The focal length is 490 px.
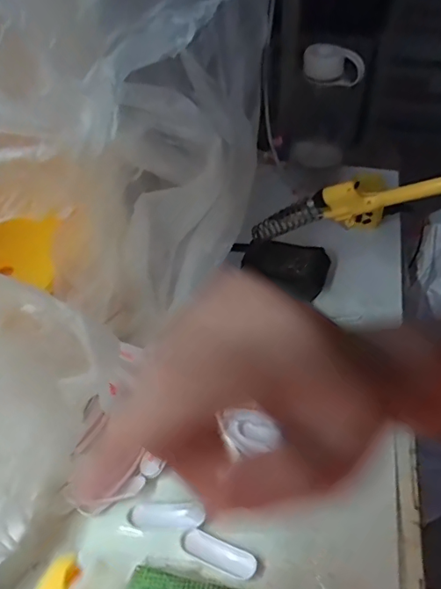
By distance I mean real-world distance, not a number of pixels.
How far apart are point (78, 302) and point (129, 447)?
0.519 feet

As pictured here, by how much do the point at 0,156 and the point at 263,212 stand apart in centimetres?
59.9

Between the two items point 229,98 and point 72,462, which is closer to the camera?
point 229,98

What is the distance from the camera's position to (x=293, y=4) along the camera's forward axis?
75.0cm

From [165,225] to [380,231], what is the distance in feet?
1.217

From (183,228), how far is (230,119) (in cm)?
10.1

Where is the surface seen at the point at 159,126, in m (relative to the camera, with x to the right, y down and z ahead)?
(-0.043, -0.120, 0.382)

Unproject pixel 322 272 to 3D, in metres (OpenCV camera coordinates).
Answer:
(0.132, -0.027, 0.634)

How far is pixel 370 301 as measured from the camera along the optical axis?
2.105ft

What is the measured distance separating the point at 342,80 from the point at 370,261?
0.794 feet

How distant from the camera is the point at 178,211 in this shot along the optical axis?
447 mm

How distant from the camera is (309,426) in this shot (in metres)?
0.156

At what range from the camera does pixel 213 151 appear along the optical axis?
40.2 centimetres

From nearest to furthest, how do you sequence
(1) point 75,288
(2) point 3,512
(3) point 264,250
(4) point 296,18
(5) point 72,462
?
(2) point 3,512, (5) point 72,462, (1) point 75,288, (3) point 264,250, (4) point 296,18

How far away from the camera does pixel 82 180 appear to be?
11.19 inches

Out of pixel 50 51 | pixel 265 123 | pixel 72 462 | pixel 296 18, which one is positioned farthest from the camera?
pixel 265 123

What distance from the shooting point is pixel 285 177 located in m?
0.816

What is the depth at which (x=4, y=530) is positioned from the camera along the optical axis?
0.375 metres

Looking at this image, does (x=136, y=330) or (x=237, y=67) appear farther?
(x=136, y=330)

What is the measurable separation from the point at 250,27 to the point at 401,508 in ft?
1.361

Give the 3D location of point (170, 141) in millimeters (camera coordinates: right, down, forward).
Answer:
(-36, -112, 388)

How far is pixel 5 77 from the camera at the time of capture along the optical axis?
0.889 feet
